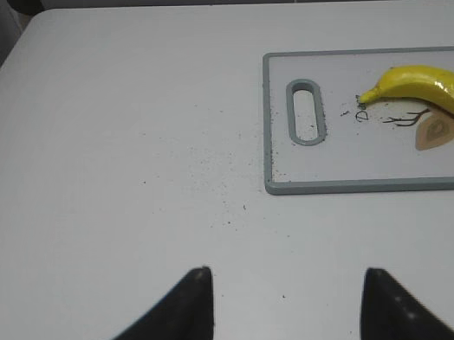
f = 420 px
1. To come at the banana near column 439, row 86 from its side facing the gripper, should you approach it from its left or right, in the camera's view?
left
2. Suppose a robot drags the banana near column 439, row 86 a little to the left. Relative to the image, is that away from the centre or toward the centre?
toward the centre
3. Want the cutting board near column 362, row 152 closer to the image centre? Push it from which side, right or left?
right
